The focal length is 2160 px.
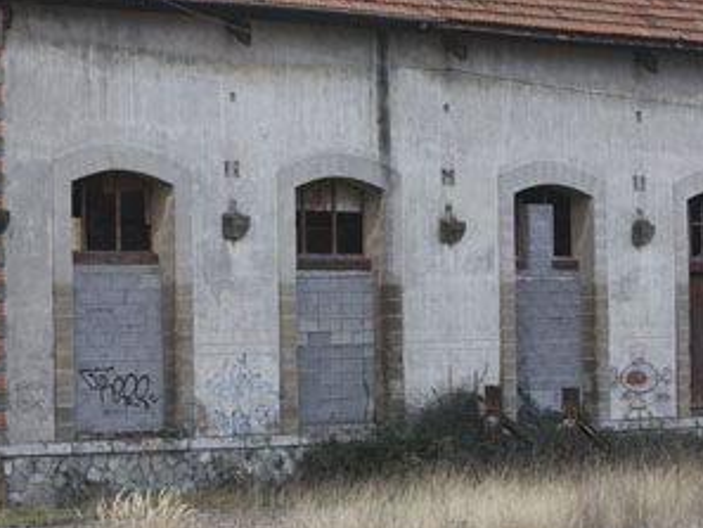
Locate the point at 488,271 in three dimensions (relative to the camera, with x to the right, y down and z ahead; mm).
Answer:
(1571, 81, 24691)

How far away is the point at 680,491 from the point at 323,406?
4741 mm

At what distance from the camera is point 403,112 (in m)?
23.9

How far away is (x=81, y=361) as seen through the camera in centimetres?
2142

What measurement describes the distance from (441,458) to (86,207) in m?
4.66

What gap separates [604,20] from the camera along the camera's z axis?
83.9 ft

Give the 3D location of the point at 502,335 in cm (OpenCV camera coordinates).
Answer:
(174, 82, 2479)

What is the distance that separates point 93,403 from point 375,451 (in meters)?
3.14

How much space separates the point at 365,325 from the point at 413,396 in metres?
0.96

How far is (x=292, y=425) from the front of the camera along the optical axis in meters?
22.8

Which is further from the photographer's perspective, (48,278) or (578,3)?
(578,3)

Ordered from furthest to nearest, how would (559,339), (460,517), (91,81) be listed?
(559,339) > (91,81) > (460,517)

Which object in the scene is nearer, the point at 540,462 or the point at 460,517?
the point at 460,517

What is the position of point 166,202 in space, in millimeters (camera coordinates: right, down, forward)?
(-1888, -630, 22057)

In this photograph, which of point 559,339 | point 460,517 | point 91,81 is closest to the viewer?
point 460,517

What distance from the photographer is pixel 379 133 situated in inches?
931

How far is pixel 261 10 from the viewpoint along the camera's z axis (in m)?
22.4

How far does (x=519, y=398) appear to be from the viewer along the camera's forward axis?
24.9 meters

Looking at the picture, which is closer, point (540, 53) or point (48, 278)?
point (48, 278)

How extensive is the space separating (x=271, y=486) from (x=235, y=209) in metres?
2.89

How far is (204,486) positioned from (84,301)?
2.23 meters

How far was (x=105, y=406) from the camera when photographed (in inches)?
848

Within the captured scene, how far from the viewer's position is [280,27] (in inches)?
901
